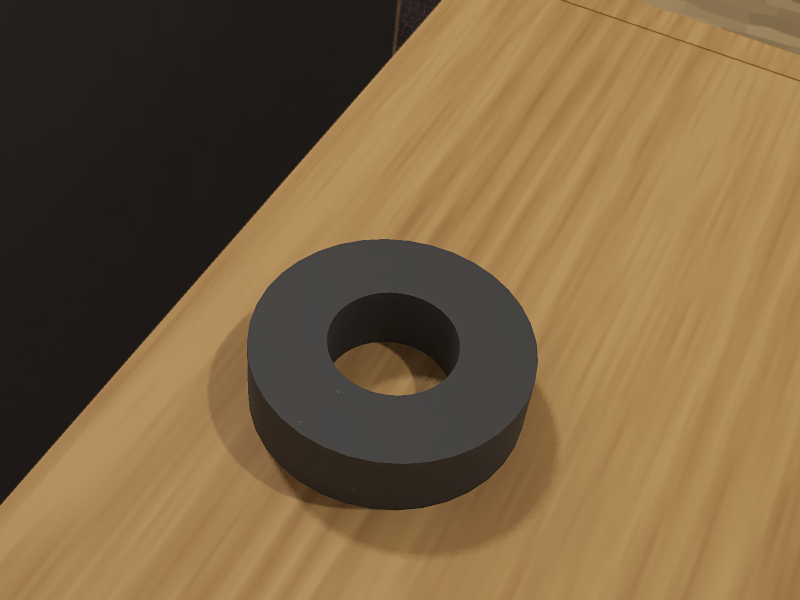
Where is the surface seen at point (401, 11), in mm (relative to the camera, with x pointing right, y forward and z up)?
(3, 2174, 542)

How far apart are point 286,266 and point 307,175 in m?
0.04

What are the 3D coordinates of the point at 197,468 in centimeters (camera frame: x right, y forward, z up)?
(-4.7, 27.1, -3.9)

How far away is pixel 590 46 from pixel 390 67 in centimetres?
7.2

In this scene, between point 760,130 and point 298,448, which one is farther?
point 760,130

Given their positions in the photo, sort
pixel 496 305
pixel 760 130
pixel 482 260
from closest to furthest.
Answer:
pixel 496 305, pixel 482 260, pixel 760 130

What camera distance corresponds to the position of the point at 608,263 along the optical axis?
1.075ft

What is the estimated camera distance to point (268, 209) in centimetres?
33.1

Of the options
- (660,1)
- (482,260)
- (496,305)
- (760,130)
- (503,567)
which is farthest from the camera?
(660,1)

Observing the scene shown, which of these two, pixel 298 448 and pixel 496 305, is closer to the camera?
pixel 298 448

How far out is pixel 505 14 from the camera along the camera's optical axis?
1.335 ft

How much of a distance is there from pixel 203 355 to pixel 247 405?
19 millimetres

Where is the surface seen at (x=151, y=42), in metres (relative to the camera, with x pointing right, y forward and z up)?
(-0.165, 0.769, 0.171)

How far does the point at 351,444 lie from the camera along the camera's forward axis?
25.6 cm

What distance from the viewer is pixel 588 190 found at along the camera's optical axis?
34.8 centimetres

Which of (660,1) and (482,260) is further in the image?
(660,1)

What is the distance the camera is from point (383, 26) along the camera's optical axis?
1.27 metres

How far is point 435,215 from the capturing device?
33.5 cm

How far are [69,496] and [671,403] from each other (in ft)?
0.49

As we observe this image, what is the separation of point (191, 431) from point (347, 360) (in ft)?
0.14

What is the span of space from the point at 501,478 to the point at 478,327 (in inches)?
1.45

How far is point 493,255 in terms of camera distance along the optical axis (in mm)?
326

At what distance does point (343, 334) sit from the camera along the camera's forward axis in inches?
11.46
